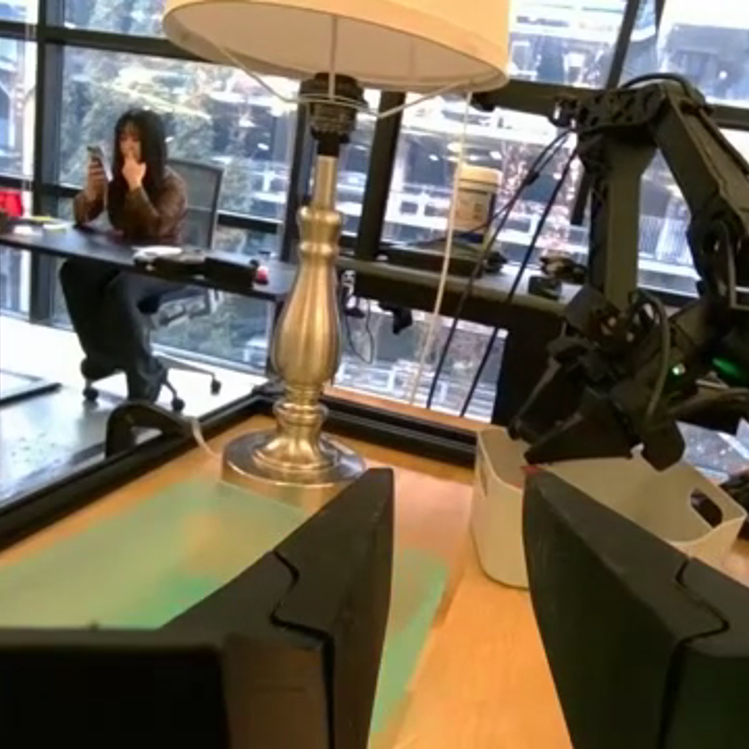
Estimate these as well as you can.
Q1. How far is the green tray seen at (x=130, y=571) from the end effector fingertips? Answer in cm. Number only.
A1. 37.0

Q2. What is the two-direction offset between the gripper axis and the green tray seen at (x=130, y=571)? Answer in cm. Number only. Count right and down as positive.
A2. -17.6, 20.0

